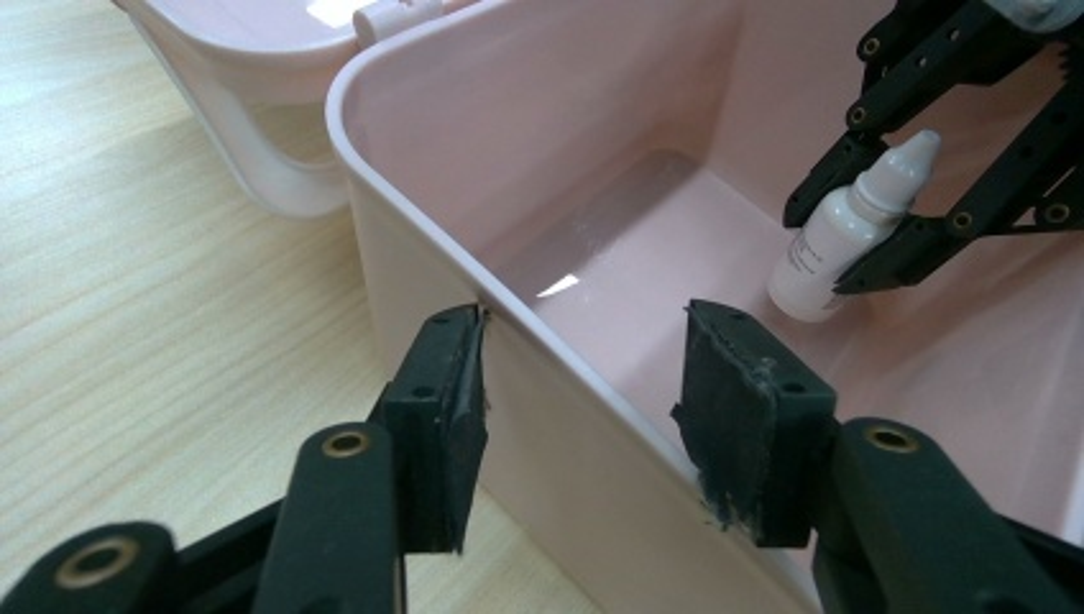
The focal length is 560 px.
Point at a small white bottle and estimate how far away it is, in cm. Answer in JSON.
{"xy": [860, 211], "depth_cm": 19.3}
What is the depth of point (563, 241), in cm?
25.9
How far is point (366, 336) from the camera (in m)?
0.222
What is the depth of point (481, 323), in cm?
9.4
